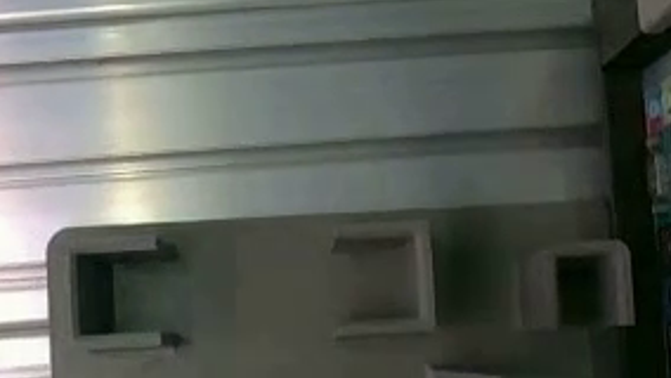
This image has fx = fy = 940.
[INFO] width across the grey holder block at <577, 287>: 3.7 cm
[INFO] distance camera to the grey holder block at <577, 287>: 35.0 cm
